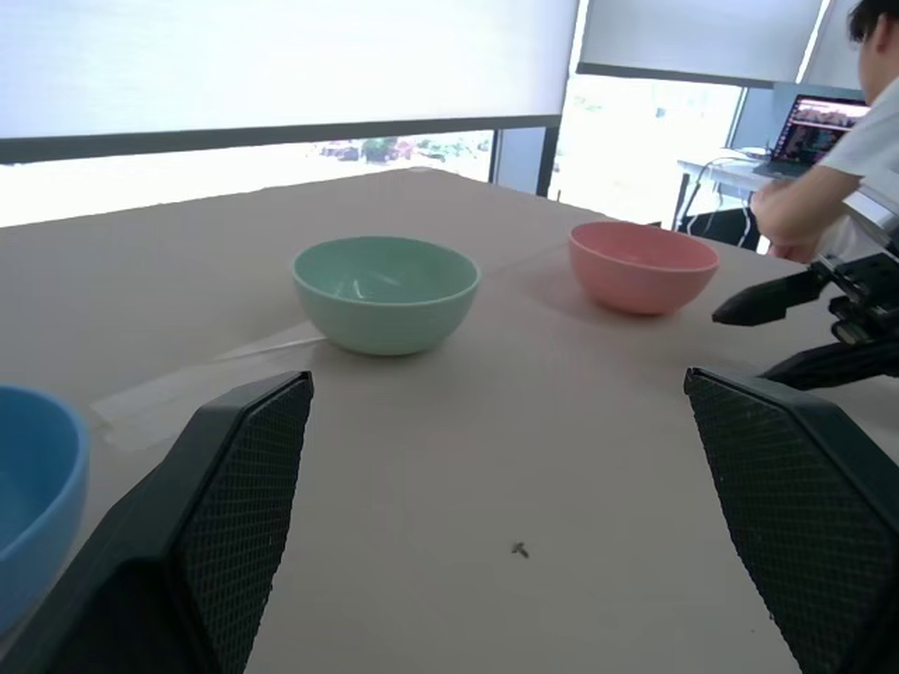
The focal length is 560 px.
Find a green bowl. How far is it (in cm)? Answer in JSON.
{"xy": [386, 291], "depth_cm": 46.3}
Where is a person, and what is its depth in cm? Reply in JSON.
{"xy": [843, 156], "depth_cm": 73.6}
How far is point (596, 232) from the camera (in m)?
0.571
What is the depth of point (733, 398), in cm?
8.6
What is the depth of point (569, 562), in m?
0.245
